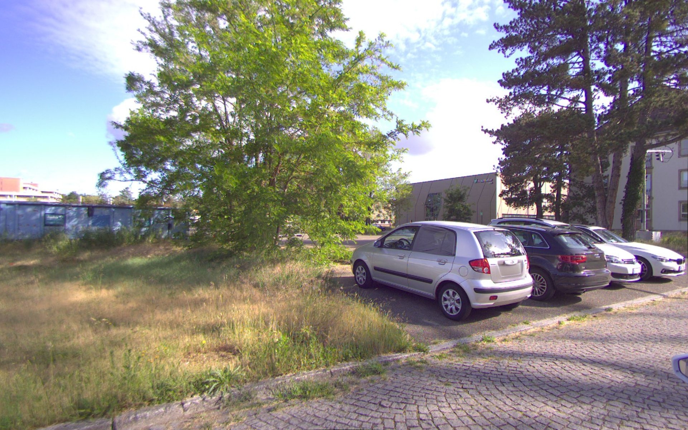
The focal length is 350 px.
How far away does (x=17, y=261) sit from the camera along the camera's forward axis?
9.47 meters

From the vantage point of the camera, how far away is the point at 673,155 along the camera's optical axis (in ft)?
134

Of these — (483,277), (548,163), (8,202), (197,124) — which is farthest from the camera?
(548,163)

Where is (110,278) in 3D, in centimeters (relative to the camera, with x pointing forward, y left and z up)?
(732, 489, -123)

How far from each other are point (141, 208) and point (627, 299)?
14.5 metres

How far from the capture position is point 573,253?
667 cm

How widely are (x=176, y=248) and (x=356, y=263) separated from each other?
636 cm

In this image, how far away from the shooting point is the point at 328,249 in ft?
38.2

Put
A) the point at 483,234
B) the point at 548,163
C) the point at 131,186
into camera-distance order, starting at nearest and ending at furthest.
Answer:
the point at 483,234, the point at 131,186, the point at 548,163

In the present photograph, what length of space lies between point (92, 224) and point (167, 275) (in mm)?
9908

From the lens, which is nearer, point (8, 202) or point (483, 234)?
point (483, 234)

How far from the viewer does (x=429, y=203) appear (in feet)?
243

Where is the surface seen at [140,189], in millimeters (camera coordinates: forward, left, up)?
(11652, 6810, 886)

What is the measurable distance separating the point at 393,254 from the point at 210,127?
7.91m

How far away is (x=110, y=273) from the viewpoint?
780 cm

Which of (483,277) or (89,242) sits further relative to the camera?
(89,242)

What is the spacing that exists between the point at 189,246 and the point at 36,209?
745 centimetres

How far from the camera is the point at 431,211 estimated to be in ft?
241

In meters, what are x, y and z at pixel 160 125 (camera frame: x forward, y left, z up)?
(10.09, 5.32, 2.54)

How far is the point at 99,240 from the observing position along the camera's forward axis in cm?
1316

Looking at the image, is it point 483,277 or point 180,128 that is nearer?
point 483,277

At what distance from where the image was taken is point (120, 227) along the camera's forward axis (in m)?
13.0

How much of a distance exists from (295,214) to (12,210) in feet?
38.8
